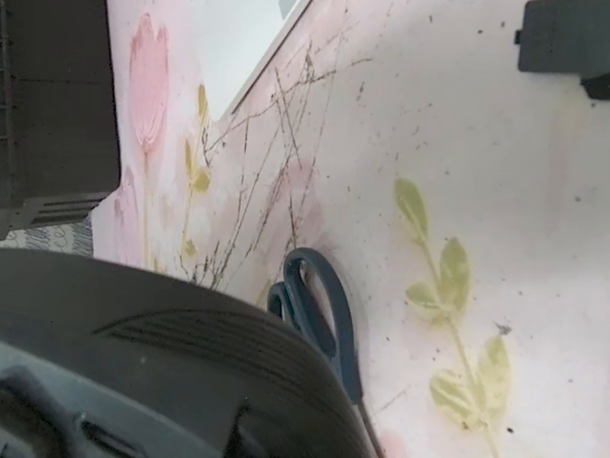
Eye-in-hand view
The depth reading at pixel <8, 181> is 520 mm.
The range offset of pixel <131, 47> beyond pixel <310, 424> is 444 mm.
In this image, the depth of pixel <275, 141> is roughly 321 mm.
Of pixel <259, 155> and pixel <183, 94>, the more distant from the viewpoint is pixel <183, 94>.
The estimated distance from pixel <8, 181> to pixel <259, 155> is 299 mm.
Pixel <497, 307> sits 202 mm from the camera.
